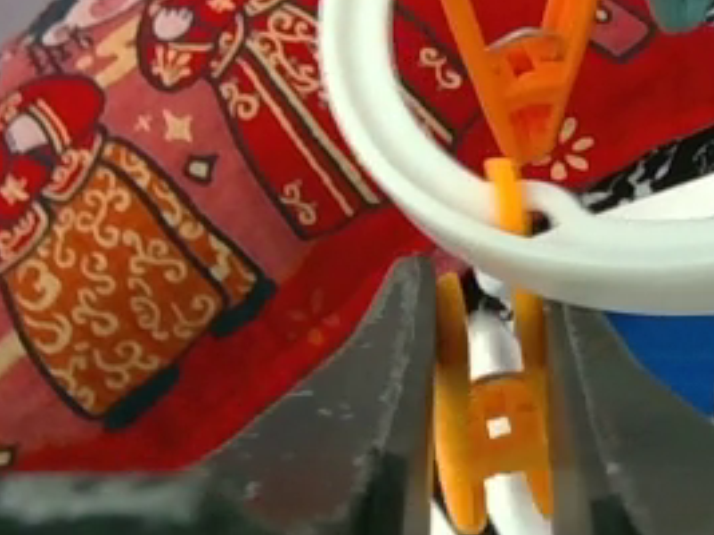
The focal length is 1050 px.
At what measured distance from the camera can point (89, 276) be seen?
2.005 feet

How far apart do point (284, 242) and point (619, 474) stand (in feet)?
1.806

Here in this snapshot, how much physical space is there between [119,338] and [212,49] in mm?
173

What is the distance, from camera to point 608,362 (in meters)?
0.104

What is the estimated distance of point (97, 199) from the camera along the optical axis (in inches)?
24.24

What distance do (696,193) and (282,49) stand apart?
0.846 feet

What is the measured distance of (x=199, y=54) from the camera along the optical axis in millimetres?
624

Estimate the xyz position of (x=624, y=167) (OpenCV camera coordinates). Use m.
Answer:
(0.165, -0.062, 0.632)

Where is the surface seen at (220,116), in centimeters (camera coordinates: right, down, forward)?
(-7.6, -8.7, 60.9)

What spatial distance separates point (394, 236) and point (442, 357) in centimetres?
51.9

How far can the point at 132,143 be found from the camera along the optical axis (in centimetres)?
61.9

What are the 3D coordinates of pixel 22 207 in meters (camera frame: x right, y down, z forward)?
(-0.188, -0.036, 0.628)

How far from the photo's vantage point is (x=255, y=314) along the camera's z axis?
0.646 metres

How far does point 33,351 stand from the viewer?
2.013 feet

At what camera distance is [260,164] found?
23.89 inches

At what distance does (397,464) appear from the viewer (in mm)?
85
